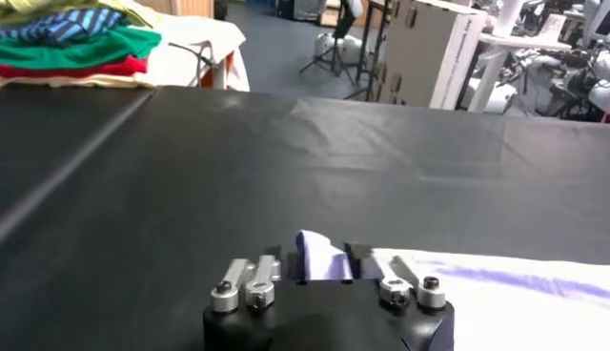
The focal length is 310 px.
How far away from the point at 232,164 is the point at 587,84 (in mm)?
2176

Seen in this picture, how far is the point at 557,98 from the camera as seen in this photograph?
2.800 m

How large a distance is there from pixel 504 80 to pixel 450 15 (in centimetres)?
109.4

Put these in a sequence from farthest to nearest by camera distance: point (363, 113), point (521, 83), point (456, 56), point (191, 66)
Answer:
point (521, 83)
point (456, 56)
point (191, 66)
point (363, 113)

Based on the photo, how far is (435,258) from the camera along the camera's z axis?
0.241 meters

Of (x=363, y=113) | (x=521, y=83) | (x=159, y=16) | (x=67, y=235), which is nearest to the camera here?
(x=67, y=235)

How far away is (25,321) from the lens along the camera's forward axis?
181mm

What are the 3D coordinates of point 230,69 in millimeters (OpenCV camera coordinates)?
(-247, -352, 1024)

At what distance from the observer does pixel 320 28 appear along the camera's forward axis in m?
5.160

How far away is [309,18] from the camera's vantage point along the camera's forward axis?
5.569 m

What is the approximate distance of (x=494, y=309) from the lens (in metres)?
0.210

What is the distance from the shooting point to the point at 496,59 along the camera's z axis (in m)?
1.324

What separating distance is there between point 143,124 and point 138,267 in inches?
8.85

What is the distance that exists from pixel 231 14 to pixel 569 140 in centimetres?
589.4

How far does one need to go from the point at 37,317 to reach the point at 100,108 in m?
0.305

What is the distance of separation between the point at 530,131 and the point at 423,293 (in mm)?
452

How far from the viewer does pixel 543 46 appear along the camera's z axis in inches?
45.82

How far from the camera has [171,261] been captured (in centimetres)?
22.5

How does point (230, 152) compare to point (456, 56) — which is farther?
point (456, 56)

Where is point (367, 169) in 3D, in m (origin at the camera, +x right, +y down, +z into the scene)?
(0.069, -0.008, 0.350)

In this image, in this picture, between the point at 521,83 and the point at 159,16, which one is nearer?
the point at 159,16

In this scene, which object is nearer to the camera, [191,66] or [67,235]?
[67,235]

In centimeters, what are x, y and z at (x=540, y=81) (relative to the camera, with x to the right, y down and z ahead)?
(275.7, -111.0, 362.7)
